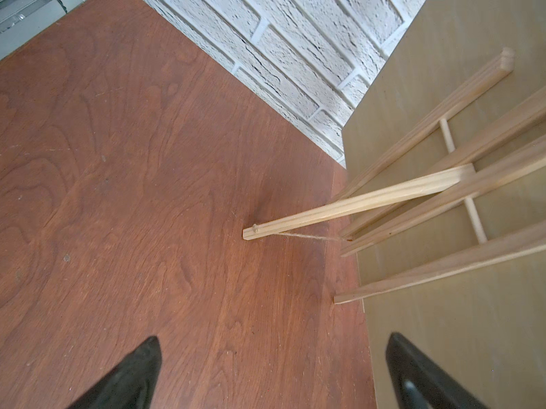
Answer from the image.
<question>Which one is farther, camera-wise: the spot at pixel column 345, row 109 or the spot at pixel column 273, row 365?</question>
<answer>Checking the spot at pixel column 345, row 109 against the spot at pixel column 273, row 365, the farther from the camera turns out to be the spot at pixel column 345, row 109.</answer>
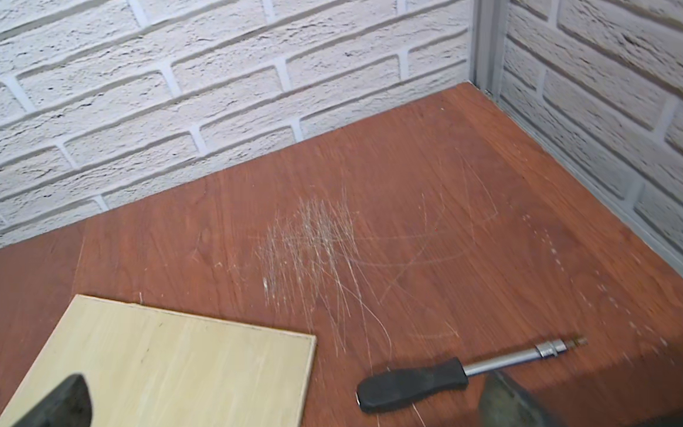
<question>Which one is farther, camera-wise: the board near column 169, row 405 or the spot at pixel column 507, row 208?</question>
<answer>Checking the board near column 169, row 405 against the spot at pixel column 507, row 208, the farther from the camera turns out to be the spot at pixel column 507, row 208.</answer>
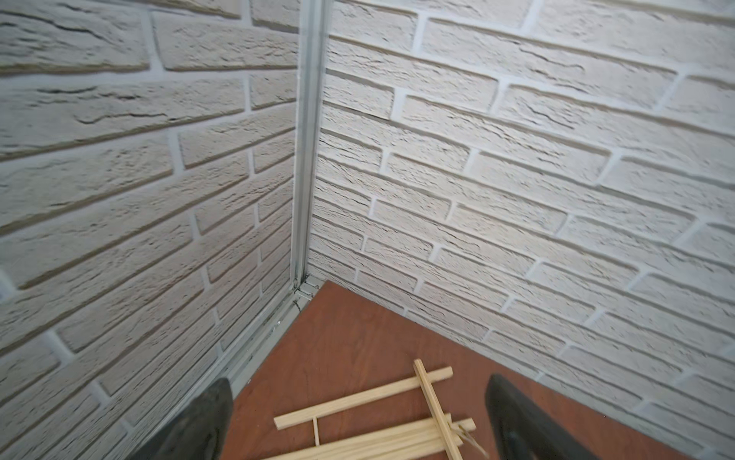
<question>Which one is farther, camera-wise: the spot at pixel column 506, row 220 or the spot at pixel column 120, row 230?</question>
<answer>Checking the spot at pixel column 506, row 220 against the spot at pixel column 120, row 230, the farther from the camera turns out to be the spot at pixel column 506, row 220.</answer>
